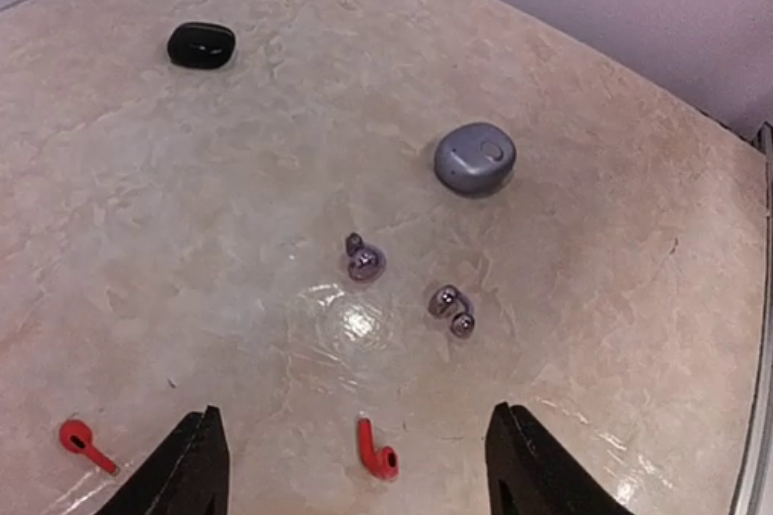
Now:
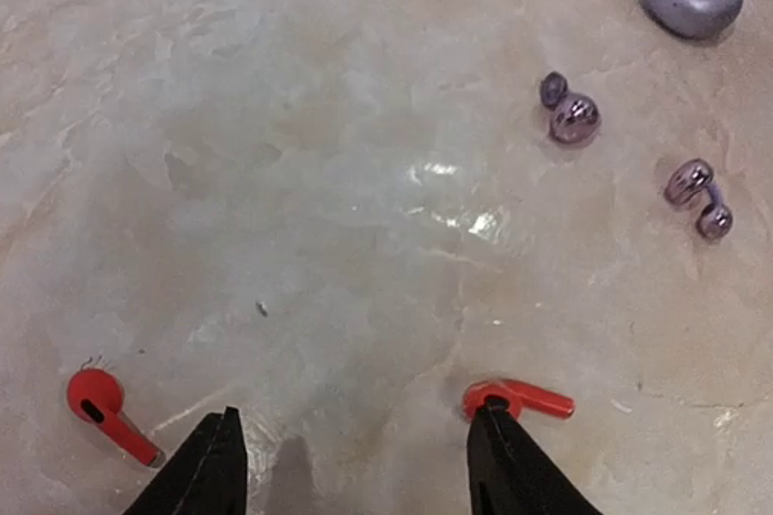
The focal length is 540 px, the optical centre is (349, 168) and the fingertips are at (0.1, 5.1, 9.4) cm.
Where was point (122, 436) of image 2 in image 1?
[95, 458]
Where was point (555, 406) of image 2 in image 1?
[346, 436]
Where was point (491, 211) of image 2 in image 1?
[307, 324]
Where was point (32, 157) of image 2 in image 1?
[16, 288]
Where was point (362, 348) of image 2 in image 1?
[230, 405]
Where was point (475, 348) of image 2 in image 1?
[297, 404]
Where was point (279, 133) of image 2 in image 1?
[178, 277]
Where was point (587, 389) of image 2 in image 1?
[368, 427]
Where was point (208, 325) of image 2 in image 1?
[140, 394]
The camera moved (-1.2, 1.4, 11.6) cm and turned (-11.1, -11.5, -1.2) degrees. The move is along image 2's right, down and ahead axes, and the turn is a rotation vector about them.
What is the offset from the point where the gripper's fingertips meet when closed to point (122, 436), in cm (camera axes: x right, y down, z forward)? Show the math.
Match in image 1: (95, 458)
Lens distortion: too large to triangulate
Depth by eye: about 11.8 cm
Right of the camera: about -5.8 cm
Down from the camera: about 6.9 cm
Offset = (right, down, depth) - fingertips = (-5.8, 6.9, 11.8) - (0.1, 5.1, 9.4) = (-5.9, 1.8, 2.4) cm
Would the fingertips close on that exact spot? no
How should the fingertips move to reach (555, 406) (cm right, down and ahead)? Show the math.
Match in image 1: (346, 436)
Lens distortion: too large to triangulate
Depth by eye: about 13.0 cm
Right of the camera: about 5.6 cm
Down from the camera: about 6.5 cm
Offset = (right, down, depth) - fingertips = (5.6, 6.5, 13.0) - (0.1, 5.1, 9.4) = (5.5, 1.4, 3.6) cm
Would the fingertips close on that exact spot? no
